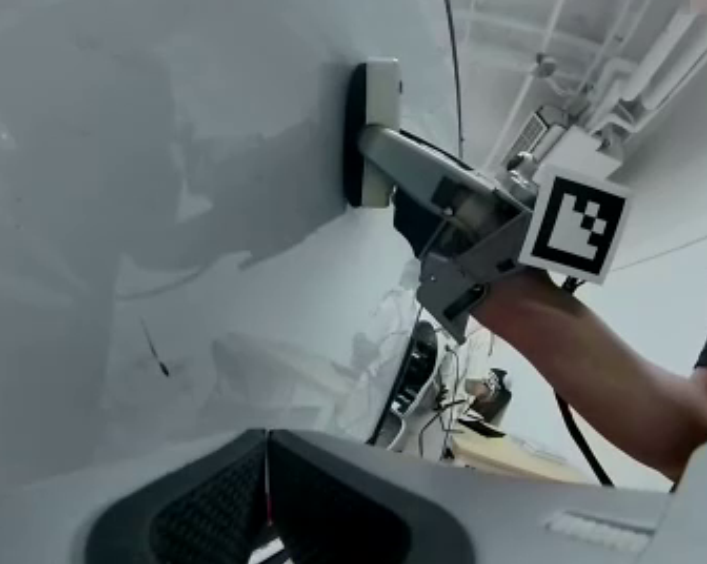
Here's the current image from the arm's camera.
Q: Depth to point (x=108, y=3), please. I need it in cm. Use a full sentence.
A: Seen from the camera, point (x=108, y=3) lies at a depth of 6.5 centimetres.
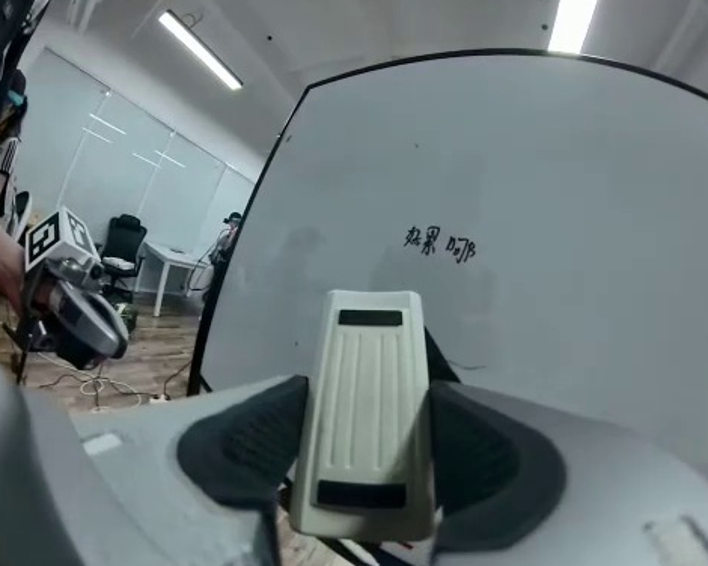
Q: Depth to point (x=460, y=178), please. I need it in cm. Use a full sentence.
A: Seen from the camera, point (x=460, y=178) lies at a depth of 29.4 centimetres.
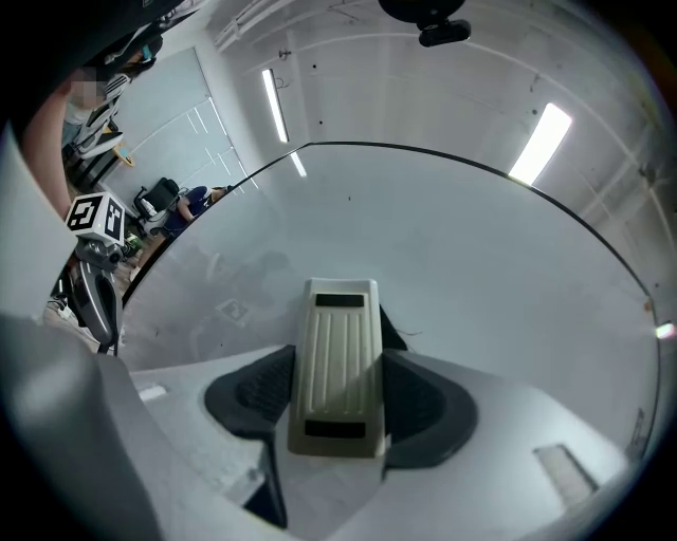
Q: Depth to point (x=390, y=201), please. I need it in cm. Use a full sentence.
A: Seen from the camera, point (x=390, y=201) lies at a depth of 21.7 centimetres.
